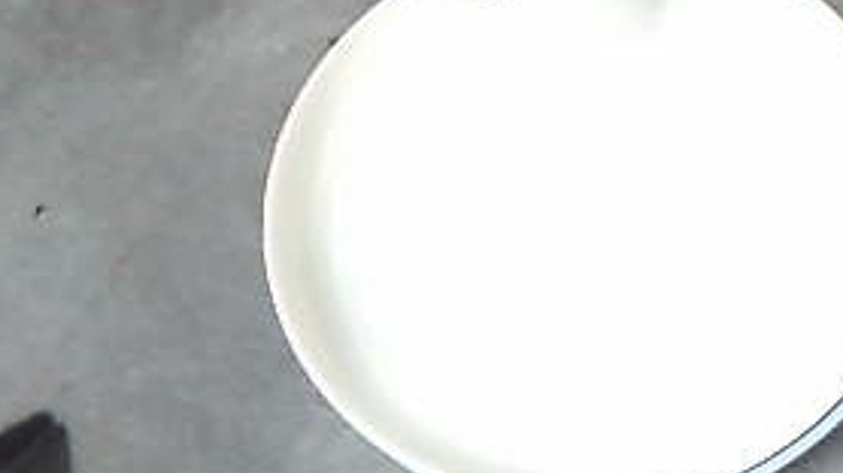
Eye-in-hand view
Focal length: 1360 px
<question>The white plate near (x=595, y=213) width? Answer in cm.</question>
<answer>About 20.0 cm across.</answer>
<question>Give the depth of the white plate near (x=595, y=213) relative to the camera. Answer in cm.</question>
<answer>45.2 cm, roughly.</answer>
